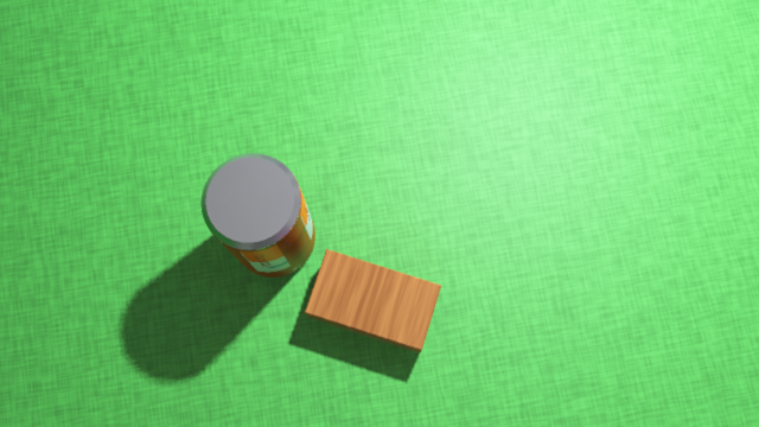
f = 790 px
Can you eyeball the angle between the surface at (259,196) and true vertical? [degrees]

90

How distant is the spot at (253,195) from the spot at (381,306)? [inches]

5.4

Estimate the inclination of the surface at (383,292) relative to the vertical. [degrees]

90

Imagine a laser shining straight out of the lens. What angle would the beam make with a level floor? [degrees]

76

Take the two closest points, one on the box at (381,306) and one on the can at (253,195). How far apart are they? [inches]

0.5

